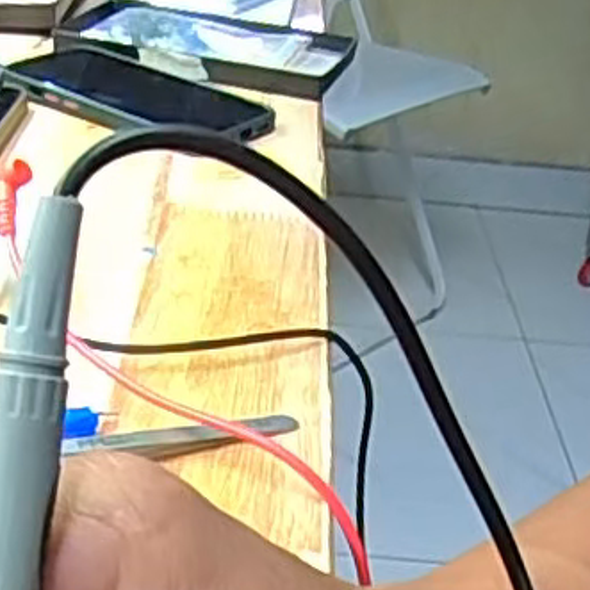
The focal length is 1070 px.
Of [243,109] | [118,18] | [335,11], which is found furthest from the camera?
[335,11]

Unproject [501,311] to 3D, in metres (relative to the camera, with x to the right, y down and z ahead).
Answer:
(0.385, 0.033, 2.048)

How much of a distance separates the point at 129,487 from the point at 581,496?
6.70 inches

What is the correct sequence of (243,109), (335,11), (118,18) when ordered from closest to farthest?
(243,109), (118,18), (335,11)

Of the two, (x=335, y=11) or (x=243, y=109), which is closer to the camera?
(x=243, y=109)

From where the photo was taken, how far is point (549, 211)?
2560 millimetres

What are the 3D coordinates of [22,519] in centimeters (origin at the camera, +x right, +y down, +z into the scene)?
(-3.4, 2.8, 13.0)

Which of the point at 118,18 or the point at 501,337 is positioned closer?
the point at 118,18

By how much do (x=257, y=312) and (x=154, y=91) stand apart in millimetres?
245

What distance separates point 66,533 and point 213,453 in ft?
0.615

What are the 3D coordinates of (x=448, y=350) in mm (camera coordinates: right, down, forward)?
(278, 103, 1983)

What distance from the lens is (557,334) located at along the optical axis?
204.0cm

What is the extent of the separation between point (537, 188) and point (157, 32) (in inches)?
78.05

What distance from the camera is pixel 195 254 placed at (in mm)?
452

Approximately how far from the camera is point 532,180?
2.579 meters

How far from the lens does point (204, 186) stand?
1.735 ft

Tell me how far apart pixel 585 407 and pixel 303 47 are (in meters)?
1.426

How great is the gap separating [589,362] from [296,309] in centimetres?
169.6

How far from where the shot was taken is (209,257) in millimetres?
450

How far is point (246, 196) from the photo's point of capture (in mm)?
531

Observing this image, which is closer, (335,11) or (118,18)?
(118,18)

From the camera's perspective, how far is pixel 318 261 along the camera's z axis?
45.7 centimetres

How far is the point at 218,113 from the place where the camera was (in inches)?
23.38
